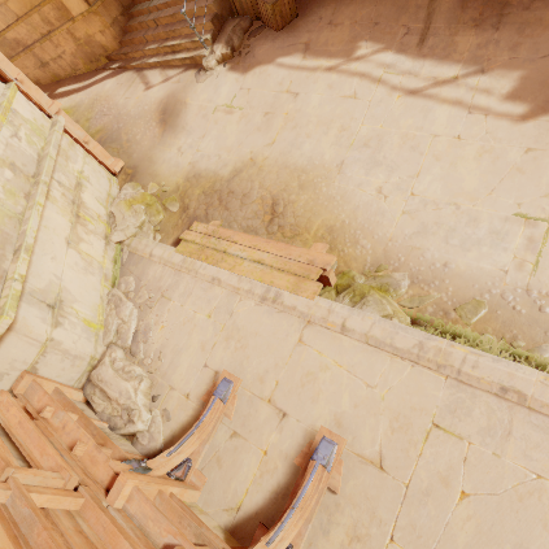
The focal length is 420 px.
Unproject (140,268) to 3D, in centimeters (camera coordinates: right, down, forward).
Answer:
(-238, -13, 708)

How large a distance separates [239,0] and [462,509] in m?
9.37

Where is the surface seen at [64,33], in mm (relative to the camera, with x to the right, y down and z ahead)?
(-5779, -6640, 10189)

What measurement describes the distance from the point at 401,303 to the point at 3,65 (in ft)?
24.1

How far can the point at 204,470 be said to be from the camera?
4977 millimetres

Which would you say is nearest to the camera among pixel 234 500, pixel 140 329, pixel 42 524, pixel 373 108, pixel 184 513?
pixel 42 524

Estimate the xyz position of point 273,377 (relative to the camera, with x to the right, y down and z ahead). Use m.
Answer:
(-0.05, 1.20, 5.15)

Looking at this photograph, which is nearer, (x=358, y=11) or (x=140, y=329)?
(x=140, y=329)

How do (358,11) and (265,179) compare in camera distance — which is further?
(358,11)

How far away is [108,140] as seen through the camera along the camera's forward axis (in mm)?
9001

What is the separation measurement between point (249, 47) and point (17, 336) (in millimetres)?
7163

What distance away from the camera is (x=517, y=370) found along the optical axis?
4.17 metres

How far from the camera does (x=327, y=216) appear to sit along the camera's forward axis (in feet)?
21.3

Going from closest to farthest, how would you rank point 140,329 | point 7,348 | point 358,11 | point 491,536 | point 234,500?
point 491,536, point 234,500, point 7,348, point 140,329, point 358,11

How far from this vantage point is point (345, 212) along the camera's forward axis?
6.46m

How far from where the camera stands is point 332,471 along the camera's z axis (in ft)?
14.4

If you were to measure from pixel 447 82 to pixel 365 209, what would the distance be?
2505mm

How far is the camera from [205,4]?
27.0ft

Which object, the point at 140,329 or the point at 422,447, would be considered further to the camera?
the point at 140,329

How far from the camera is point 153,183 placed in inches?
318

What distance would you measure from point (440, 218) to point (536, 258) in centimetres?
119

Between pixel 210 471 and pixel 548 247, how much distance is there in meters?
4.82

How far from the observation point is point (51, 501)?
11.3ft
